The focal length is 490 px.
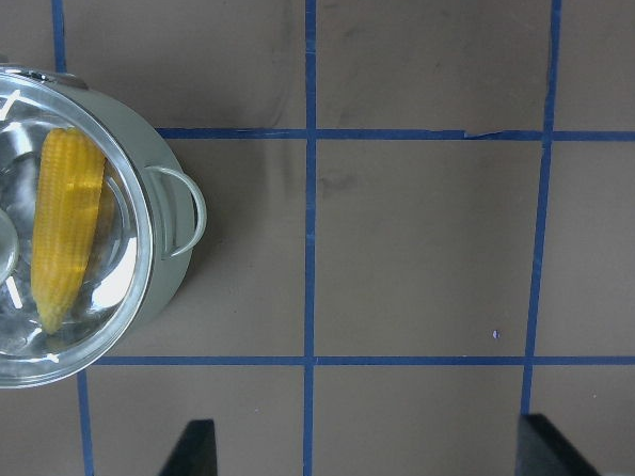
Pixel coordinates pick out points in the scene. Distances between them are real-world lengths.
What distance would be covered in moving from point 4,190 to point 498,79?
473mm

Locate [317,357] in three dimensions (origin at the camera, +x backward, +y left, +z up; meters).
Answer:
(-0.522, 0.000, -0.126)

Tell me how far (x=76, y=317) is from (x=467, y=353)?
0.38m

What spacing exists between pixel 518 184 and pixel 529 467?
0.40 m

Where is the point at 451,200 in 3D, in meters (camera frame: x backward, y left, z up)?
(-0.494, -0.136, 0.038)

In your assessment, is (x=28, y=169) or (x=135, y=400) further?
(x=135, y=400)

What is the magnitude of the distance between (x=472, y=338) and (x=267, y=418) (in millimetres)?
236

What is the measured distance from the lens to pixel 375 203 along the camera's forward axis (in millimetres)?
496

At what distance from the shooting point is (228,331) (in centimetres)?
51.8

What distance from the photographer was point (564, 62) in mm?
472

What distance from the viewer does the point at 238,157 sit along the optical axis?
0.49 metres

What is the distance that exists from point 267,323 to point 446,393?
0.678ft

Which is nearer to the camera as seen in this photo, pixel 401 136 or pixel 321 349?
pixel 401 136

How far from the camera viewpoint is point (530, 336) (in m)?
0.52

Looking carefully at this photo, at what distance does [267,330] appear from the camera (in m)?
0.52

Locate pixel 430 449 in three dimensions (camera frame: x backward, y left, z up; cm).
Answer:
(-53.7, -12.4, -23.3)

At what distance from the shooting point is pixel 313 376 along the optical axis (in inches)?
20.67

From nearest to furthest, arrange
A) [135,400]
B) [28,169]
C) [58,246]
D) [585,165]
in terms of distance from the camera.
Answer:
1. [58,246]
2. [28,169]
3. [585,165]
4. [135,400]

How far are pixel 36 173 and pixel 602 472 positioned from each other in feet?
2.17

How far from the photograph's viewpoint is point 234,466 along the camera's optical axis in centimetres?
54.3

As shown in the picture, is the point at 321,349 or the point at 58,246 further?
the point at 321,349

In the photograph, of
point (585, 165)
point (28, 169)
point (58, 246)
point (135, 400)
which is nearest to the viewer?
point (58, 246)

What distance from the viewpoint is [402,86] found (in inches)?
18.81
